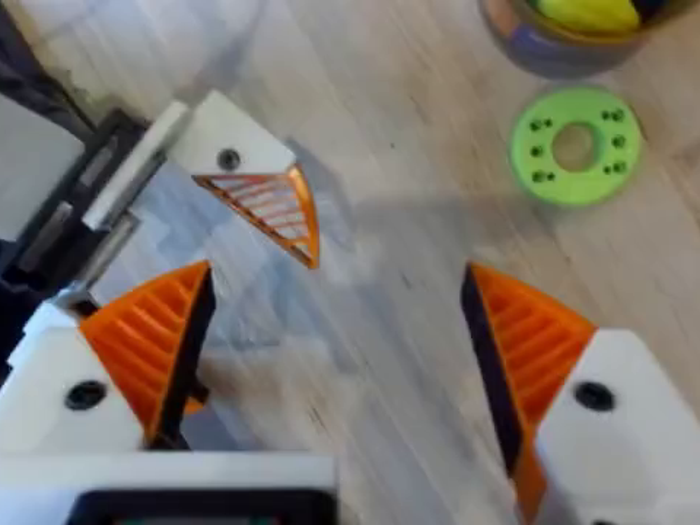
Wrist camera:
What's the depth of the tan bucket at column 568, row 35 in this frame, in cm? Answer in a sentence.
The photo places the tan bucket at column 568, row 35 at a depth of 30.9 cm.

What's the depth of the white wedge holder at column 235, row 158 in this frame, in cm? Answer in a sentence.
Measured from the camera, the white wedge holder at column 235, row 158 is 25.6 cm away.

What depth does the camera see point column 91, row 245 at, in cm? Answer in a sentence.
Along the camera's viewing axis, point column 91, row 245 is 25.3 cm out.

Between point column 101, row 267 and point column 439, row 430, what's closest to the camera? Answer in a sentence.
Between point column 101, row 267 and point column 439, row 430, the one closer to the camera is point column 101, row 267.

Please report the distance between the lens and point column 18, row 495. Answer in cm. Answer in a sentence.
Point column 18, row 495 sits 11.1 cm from the camera.

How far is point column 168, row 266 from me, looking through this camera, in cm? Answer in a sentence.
As far as I can tell, point column 168, row 266 is 44.5 cm from the camera.

